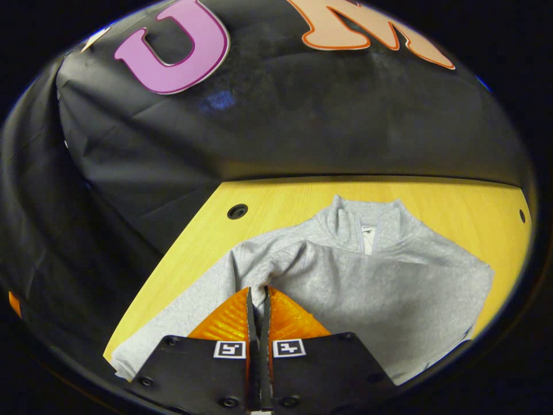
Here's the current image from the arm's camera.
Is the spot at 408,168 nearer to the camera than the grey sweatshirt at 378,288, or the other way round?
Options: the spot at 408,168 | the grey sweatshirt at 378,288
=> the grey sweatshirt at 378,288
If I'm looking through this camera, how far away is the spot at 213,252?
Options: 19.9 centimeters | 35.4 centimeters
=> 35.4 centimeters
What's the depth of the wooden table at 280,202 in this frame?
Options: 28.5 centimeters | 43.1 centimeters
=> 43.1 centimeters
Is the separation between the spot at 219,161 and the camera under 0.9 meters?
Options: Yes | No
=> Yes
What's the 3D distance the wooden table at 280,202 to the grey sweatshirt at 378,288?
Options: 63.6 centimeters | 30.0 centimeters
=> 30.0 centimeters
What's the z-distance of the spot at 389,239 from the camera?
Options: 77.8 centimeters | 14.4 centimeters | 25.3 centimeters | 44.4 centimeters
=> 25.3 centimeters
